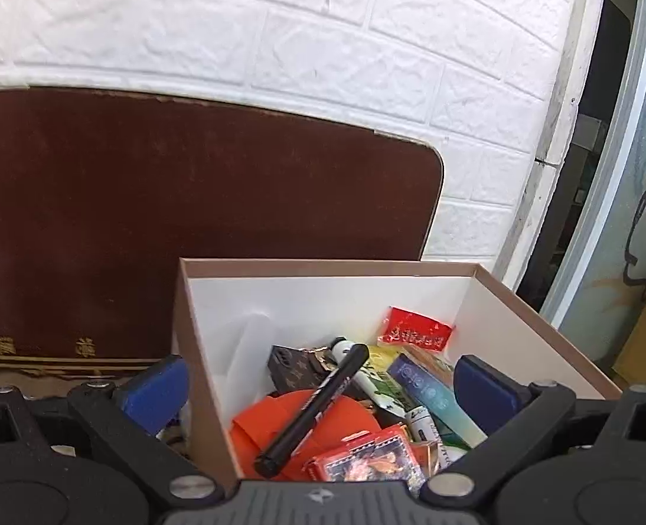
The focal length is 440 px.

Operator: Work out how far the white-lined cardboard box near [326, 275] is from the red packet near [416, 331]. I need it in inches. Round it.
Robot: I get 5 in.
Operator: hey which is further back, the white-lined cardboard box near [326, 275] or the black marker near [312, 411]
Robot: The white-lined cardboard box.
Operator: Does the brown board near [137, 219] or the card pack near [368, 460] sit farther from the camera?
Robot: That's the brown board.
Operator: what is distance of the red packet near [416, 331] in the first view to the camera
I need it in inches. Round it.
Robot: The depth is 17 in.
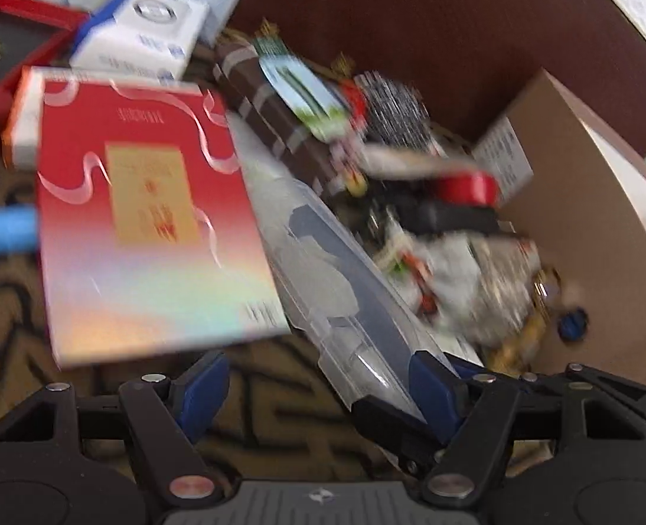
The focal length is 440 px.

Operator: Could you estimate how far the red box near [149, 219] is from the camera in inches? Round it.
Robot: Roughly 7 in.
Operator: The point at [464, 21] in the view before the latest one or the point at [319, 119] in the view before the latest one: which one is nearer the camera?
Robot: Pretty sure it's the point at [319, 119] in the view before the latest one.
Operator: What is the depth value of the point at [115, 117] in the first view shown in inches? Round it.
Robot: Estimated at 10 in.
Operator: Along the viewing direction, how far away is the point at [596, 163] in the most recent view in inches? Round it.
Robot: Roughly 10 in.
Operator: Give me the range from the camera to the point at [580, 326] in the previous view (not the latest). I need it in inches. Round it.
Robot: That's 31 in.
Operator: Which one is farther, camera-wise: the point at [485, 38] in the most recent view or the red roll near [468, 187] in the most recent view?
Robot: The point at [485, 38] in the most recent view lies farther out.
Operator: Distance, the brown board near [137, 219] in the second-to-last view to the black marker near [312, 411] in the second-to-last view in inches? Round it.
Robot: It's about 7 in.
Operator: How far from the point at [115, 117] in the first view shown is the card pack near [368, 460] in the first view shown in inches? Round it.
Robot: My estimate is 11 in.
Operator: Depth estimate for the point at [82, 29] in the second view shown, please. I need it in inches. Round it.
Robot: Estimated at 9 in.
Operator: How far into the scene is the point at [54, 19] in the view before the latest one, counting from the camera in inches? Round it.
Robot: About 9 in from the camera.
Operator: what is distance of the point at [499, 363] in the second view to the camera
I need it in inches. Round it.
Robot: Its depth is about 10 in.
